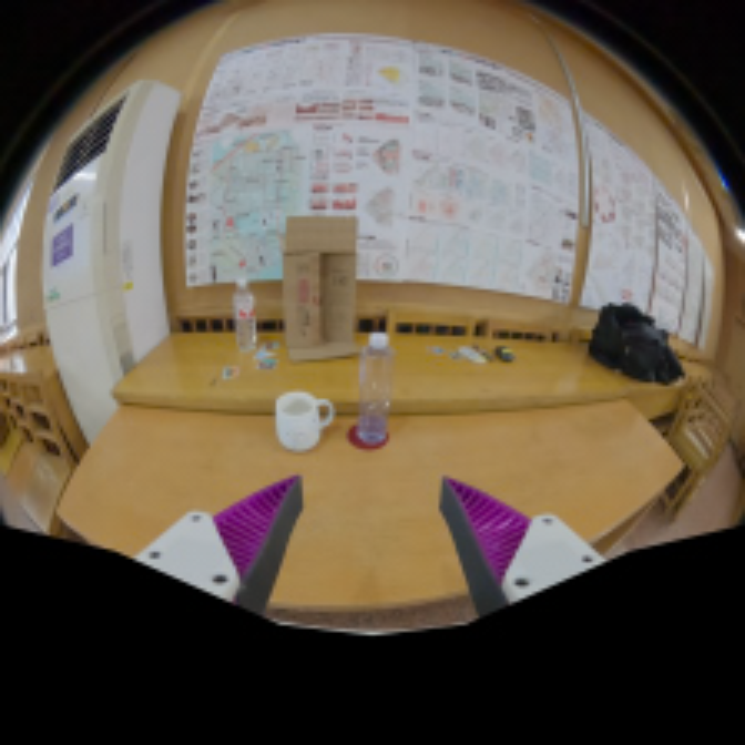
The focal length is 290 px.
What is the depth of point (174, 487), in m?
0.427
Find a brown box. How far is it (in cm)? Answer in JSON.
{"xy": [320, 284], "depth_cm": 86.1}
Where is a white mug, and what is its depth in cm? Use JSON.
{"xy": [297, 424], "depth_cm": 52.3}
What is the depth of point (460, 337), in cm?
111.0
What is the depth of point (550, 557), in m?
0.065
